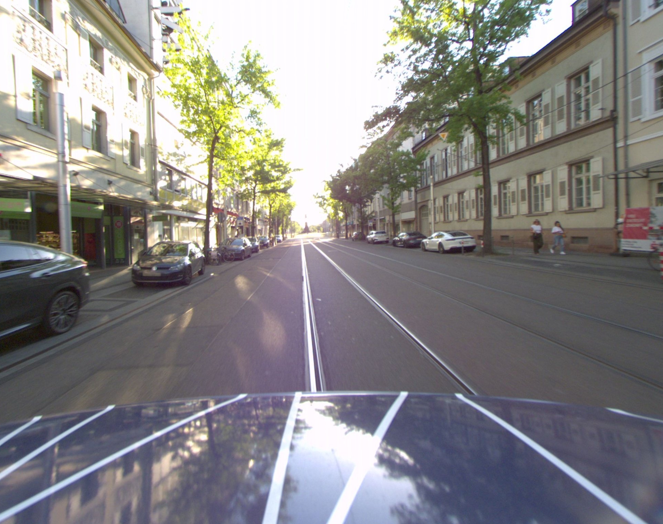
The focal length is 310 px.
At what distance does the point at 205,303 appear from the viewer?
7.87m

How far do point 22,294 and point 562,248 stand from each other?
65.8 ft

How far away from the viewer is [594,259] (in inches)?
599

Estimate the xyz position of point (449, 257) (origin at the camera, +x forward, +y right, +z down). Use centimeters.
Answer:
(1951, 685, -39)

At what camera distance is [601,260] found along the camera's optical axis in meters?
14.6

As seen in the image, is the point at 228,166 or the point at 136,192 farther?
the point at 228,166

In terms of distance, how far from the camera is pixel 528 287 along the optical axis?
9.31 meters

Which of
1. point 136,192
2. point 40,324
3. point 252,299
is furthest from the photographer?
point 136,192

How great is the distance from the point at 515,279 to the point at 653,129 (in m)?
9.43

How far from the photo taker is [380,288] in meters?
9.31

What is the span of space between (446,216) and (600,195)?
16101mm

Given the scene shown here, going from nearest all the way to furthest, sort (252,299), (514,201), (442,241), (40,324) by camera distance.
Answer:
(40,324) < (252,299) < (442,241) < (514,201)

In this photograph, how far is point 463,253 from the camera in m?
18.6

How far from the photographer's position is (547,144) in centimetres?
1845

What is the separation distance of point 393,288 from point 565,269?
7.80 metres

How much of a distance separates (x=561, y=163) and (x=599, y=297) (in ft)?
43.1

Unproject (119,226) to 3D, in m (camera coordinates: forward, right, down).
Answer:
(14.88, -11.00, -1.81)

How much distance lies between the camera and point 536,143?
20102mm

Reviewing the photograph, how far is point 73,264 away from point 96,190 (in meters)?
8.95

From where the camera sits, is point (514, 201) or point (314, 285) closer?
point (314, 285)

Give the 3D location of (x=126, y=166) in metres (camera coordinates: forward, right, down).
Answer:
(14.65, -10.59, -4.88)

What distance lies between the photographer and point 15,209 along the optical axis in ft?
25.0

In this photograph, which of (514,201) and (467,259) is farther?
(514,201)
